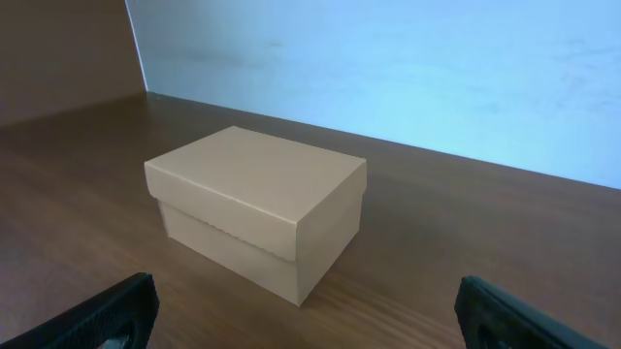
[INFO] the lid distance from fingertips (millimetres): 214
